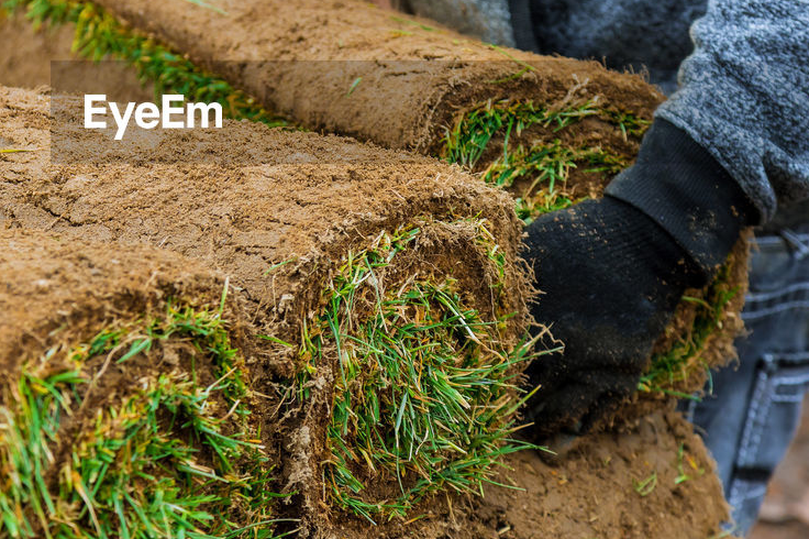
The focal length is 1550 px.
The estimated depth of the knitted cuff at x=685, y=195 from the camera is 33.6 inches.
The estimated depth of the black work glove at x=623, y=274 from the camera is 33.8 inches.
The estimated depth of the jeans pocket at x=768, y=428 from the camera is 43.0 inches.
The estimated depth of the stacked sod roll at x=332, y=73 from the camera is 37.0 inches.
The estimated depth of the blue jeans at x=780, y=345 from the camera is 42.8 inches.
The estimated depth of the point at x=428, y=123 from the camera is 34.6 inches.
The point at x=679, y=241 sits 33.7 inches from the camera.
